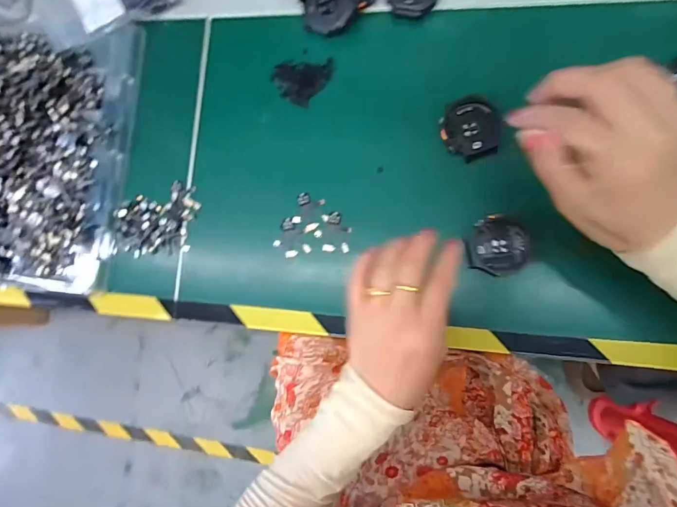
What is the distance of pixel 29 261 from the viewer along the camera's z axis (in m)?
0.367

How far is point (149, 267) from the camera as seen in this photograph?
1.175 ft

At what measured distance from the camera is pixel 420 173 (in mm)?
382

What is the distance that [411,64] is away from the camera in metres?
0.365

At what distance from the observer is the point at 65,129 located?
382mm

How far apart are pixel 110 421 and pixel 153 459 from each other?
21.8 centimetres

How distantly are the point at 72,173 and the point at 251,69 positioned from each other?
0.199 metres

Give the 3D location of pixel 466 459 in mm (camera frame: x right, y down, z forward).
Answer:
(126, 203, 361)

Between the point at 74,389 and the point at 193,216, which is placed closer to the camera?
the point at 193,216

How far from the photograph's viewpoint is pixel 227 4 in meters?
0.381

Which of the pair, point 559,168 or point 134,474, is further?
point 134,474

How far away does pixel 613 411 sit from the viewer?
86.0cm

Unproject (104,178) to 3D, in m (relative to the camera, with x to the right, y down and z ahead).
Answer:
(-0.226, -0.073, 0.370)

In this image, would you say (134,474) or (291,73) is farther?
(134,474)

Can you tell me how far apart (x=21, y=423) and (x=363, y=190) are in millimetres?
1574

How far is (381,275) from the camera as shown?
0.867 feet

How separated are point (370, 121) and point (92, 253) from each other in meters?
0.293

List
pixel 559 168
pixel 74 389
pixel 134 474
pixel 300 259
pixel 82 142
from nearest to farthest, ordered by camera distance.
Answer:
1. pixel 559 168
2. pixel 300 259
3. pixel 82 142
4. pixel 134 474
5. pixel 74 389

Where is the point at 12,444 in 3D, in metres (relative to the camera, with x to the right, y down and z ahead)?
(-1.160, 0.679, 1.331)

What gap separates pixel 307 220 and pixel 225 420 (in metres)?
0.971

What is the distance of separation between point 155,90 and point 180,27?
73 mm

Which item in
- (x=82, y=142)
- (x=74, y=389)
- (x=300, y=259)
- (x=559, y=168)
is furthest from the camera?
(x=74, y=389)

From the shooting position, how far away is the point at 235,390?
1.106m
